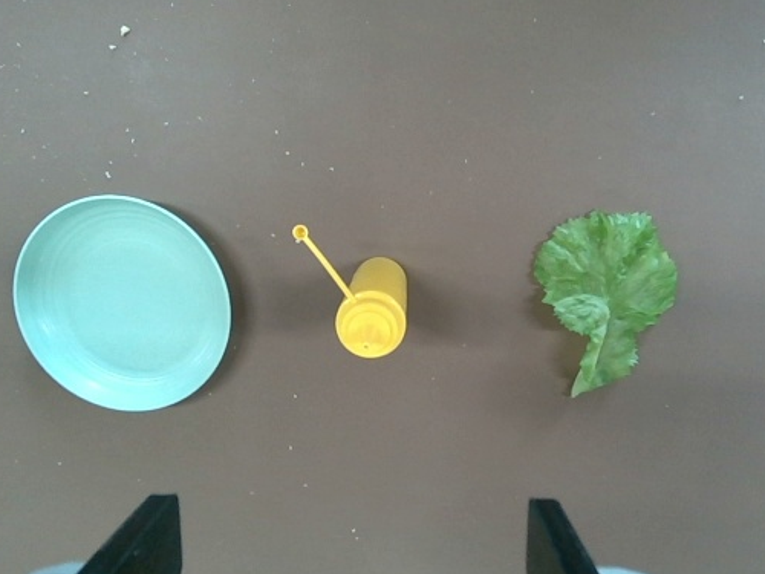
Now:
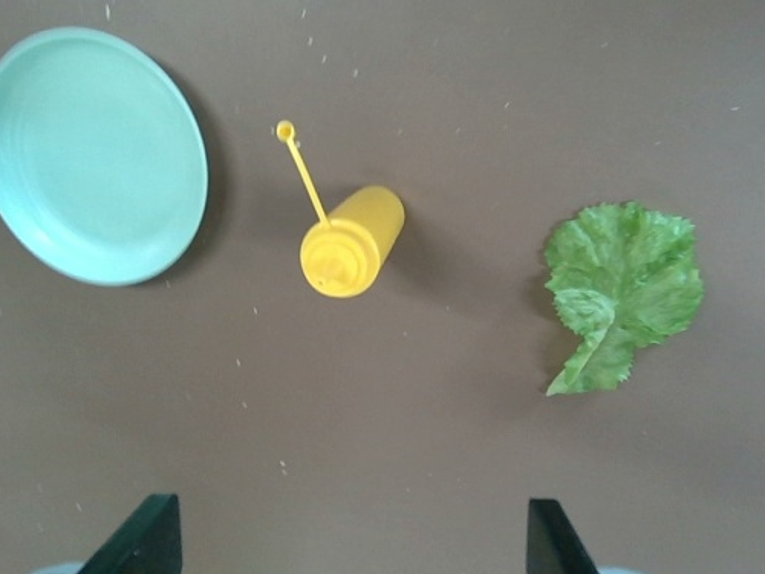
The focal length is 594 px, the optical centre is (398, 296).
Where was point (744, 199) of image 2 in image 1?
[684, 183]
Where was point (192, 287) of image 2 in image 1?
[233, 390]
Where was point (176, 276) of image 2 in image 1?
[216, 384]
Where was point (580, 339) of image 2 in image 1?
[587, 338]
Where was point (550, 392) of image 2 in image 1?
[574, 393]
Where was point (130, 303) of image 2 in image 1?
[180, 421]
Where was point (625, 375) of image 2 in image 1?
[634, 360]
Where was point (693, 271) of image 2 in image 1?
[663, 254]
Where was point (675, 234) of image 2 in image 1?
[638, 228]
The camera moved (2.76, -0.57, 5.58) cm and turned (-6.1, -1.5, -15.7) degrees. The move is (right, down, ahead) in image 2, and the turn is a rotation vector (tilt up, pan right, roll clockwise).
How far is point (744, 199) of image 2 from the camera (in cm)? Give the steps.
In image 1: (684, 183)
Lens distortion: small
Corrected for the turn = (684, 183) rotated by (6.1, 1.5, 15.7) degrees = (738, 202)
Shift in x = 738 − 744 = -6 px, too small to triangulate
Estimated depth ≈ 43.6 cm
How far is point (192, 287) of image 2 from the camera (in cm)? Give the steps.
In image 1: (233, 390)
Lens distortion: small
Corrected for the turn = (233, 390) rotated by (6.1, 1.5, 15.7) degrees = (240, 281)
Shift in x = 240 − 192 = 48 px
Pixels from centre = 240 − 398 = -158 px
Depth = (focal length × move right − pixels from centre × move ahead) / shift = (594 × 2.76 − (-158) × 5.58) / 48 = (1639.44 − (-881.64)) / 48 = 2521.08 / 48 = 52.5 cm
